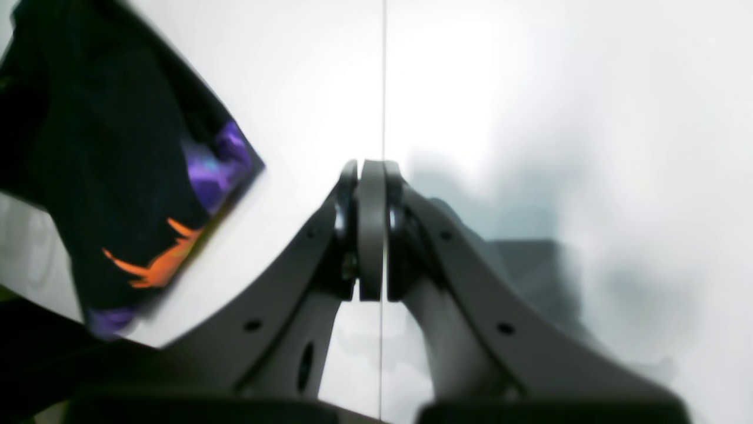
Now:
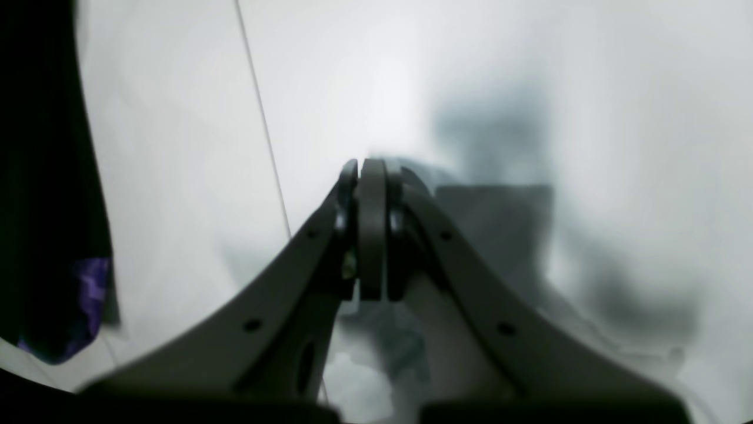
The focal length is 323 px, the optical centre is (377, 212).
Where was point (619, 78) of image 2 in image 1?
[643, 213]
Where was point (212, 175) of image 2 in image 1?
hidden
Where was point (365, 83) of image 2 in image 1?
[457, 179]
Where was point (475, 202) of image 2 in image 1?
[523, 276]
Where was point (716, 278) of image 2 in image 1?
[705, 375]
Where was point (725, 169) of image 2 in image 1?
[718, 293]
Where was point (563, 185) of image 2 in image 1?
[592, 279]
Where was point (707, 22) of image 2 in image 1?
[713, 188]
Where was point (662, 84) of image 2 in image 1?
[675, 223]
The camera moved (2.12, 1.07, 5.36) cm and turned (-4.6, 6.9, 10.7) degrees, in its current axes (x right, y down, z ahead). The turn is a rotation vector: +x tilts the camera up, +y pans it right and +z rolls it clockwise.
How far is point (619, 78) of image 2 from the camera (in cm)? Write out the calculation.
Match in image 1: (643, 213)
Lens distortion: small
Without the rotation = (643, 213) rotated by (4.6, -6.9, -10.7) degrees = (579, 146)
Shift in y = 146 - 78 = 68 px
Pixels from centre = 146 - 212 = -66 px
Depth = (focal length · move down - pixels from centre · move ahead) / shift = (323 · 1.07 - (-66) · 5.36) / 68 = (345.61 - (-353.76)) / 68 = 699.37 / 68 = 10.3 cm
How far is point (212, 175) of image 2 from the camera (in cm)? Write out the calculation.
Match in image 1: hidden, so can't triangulate
Depth ≈ 14.6 cm
